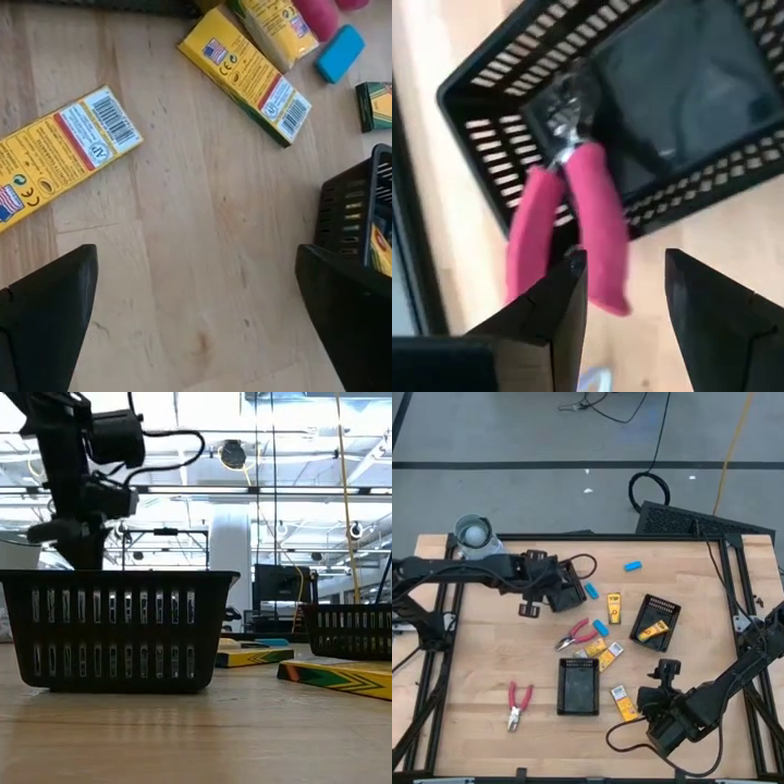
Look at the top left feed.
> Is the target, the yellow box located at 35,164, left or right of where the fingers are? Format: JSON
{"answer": "left"}
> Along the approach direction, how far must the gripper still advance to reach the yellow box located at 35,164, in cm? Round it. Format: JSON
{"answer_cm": 7}
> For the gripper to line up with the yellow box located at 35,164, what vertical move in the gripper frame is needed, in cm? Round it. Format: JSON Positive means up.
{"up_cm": 1}
